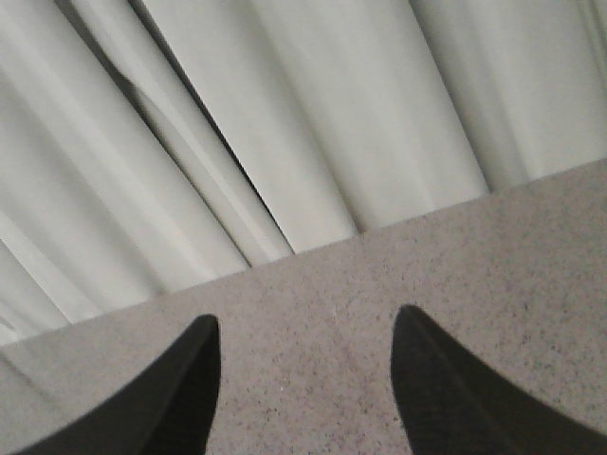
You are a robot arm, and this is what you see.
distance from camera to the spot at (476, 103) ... 512 mm
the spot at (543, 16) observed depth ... 443 mm
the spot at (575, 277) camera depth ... 386 mm
